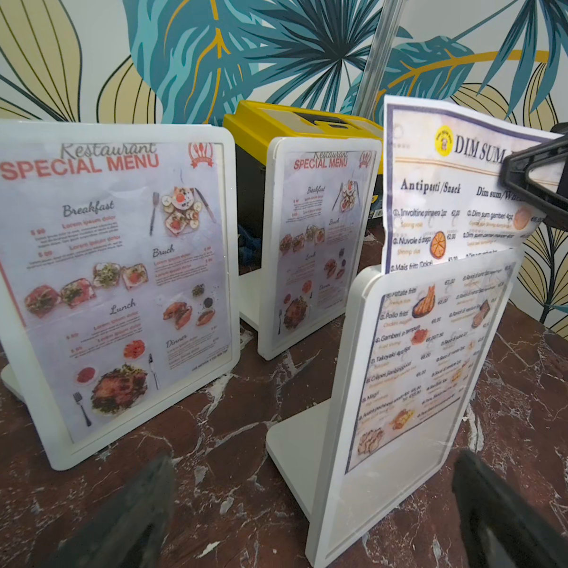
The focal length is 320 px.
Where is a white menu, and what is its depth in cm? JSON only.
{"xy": [454, 216], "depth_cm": 17.2}
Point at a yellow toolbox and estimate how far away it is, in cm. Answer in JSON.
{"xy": [262, 121], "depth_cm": 45.2}
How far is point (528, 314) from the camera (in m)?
0.692
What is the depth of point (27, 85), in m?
0.361
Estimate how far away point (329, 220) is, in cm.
35.3
